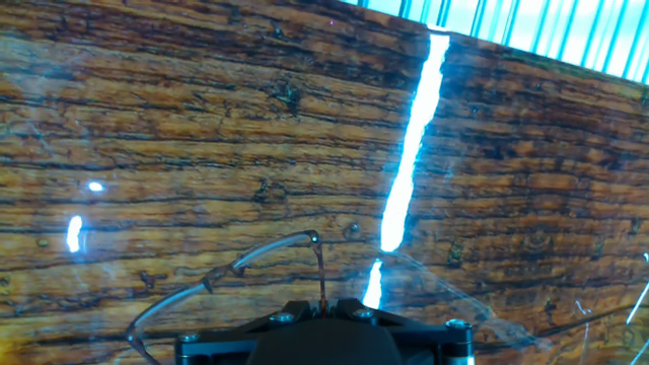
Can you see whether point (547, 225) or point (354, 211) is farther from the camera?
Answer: point (547, 225)
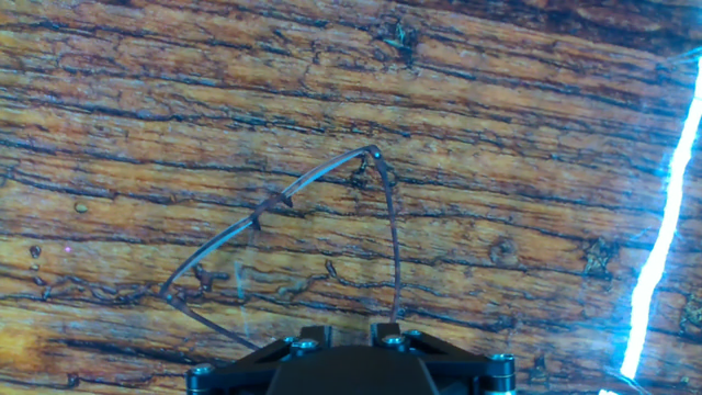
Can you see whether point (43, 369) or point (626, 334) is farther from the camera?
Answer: point (626, 334)
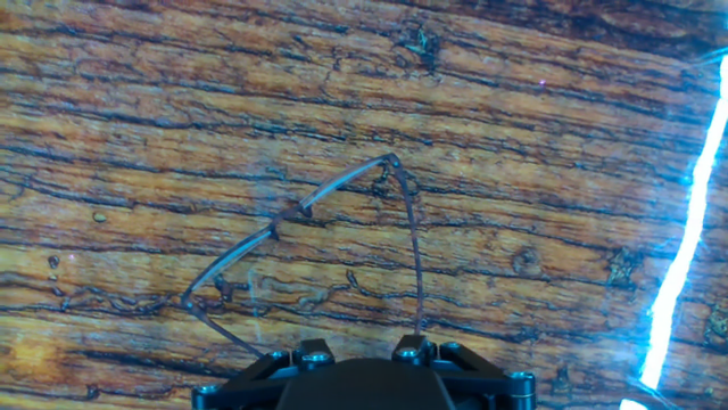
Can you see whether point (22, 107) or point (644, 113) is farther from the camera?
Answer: point (644, 113)
